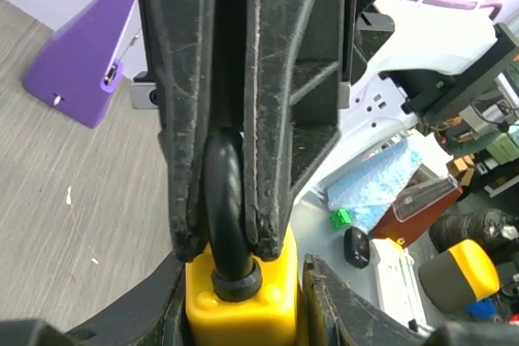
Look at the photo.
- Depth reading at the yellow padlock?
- 0.093 m
